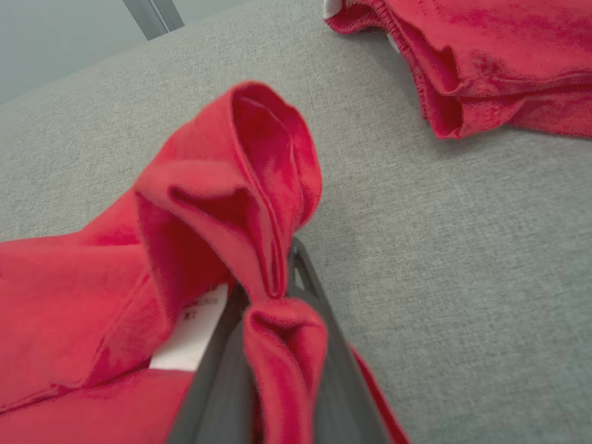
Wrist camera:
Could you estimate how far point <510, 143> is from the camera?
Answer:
6.2 inches.
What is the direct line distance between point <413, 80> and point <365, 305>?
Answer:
5.1 inches.
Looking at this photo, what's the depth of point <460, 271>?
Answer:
5.3 inches.
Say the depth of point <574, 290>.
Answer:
4.9 inches.
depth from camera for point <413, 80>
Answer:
7.5 inches.
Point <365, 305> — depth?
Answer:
5.3 inches.
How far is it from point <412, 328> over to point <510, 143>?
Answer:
3.8 inches.
